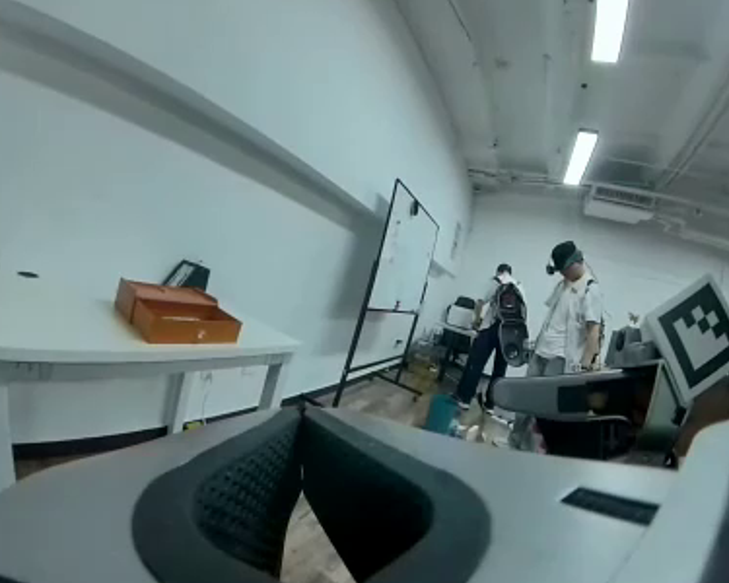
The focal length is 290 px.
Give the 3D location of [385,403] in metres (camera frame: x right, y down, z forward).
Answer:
(0.223, 1.059, 2.764)

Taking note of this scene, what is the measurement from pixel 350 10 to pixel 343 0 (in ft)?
0.299

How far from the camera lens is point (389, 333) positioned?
134.71 inches

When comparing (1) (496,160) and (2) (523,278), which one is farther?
(2) (523,278)

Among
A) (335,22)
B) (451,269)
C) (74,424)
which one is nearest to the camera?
(74,424)

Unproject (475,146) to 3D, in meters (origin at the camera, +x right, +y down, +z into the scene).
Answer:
(1.696, -2.080, 4.048)

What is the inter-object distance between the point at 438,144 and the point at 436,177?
379mm

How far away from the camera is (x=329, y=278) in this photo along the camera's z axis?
6.961 feet

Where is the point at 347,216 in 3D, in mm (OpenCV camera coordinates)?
(-119, -551, 2125)

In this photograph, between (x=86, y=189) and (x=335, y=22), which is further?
(x=335, y=22)

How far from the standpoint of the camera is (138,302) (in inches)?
22.02

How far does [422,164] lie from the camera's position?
2.853m

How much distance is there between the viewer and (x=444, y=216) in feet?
12.734

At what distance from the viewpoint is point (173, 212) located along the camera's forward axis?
0.996m

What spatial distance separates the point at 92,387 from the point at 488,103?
13.414 ft

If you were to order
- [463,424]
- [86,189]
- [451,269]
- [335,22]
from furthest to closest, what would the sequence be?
1. [451,269]
2. [463,424]
3. [335,22]
4. [86,189]

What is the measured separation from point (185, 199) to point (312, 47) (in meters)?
1.019

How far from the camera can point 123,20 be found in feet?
1.579

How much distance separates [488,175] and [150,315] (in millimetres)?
5320

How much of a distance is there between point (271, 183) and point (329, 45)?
0.860 m

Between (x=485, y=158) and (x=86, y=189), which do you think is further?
(x=485, y=158)

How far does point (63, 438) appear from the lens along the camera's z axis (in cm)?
75.2

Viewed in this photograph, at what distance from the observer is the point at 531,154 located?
412.4 centimetres
